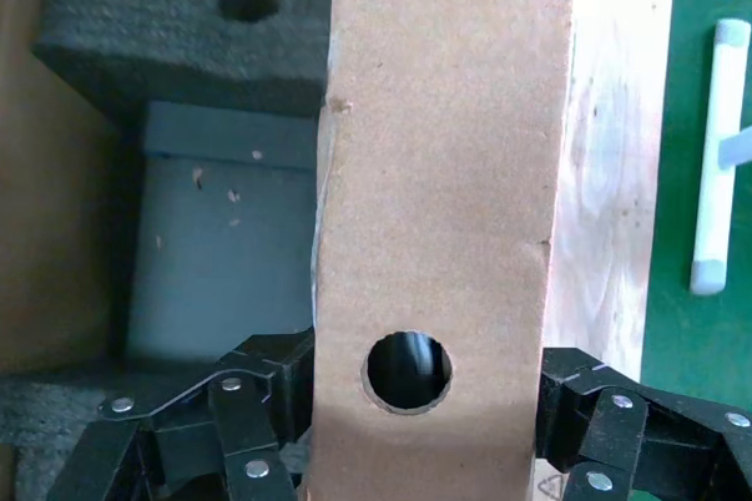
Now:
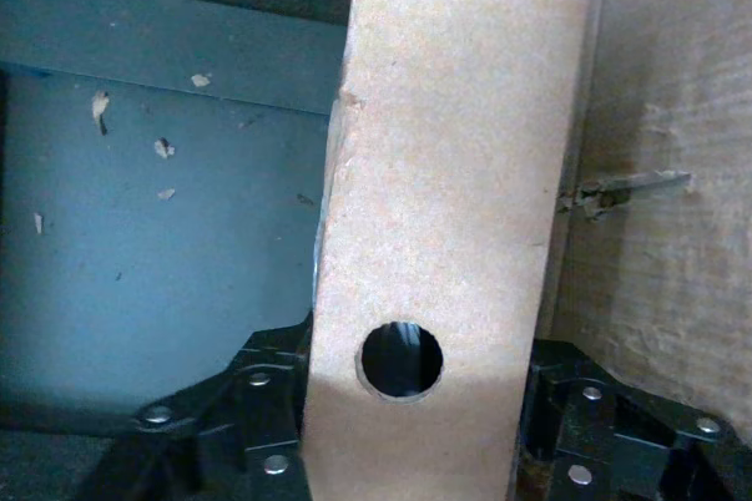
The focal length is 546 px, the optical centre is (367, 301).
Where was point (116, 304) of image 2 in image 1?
[203, 291]
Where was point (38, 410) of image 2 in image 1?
[152, 361]
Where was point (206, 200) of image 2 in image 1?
[259, 225]
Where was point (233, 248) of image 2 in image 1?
[275, 254]
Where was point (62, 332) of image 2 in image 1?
[170, 309]
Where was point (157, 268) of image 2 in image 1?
[229, 268]
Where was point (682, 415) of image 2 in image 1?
on the gripper
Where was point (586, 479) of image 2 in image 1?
on the gripper
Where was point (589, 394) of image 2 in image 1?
on the gripper
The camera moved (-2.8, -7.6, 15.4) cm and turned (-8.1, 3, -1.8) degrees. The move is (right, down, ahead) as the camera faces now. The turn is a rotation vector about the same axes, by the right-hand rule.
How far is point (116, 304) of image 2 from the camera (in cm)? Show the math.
In image 1: (203, 291)
Lens distortion: small
Without the rotation = (203, 291) rotated by (8.1, -3, 1.8) degrees = (170, 206)
Shift in y = 206 - 304 = -98 px
Pixels from centre = 206 - 301 = -95 px
Depth = (focal length · move down - pixels from centre · move ahead) / shift = (546 · (-7.6) - (-95) · 15.4) / (-98) = (-4149.6 - (-1463)) / (-98) = -2686.6 / (-98) = 27.4 cm
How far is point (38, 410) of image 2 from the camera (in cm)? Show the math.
In image 1: (152, 361)
Lens distortion: small
Without the rotation = (152, 361) rotated by (8.1, -3, 1.8) degrees = (119, 277)
Shift in y = 277 - 410 = -133 px
Pixels from centre = 277 - 301 = -24 px
Depth = (focal length · move down - pixels from centre · move ahead) / shift = (546 · (-7.6) - (-24) · 15.4) / (-133) = (-4149.6 - (-369.6)) / (-133) = -3780 / (-133) = 28.4 cm
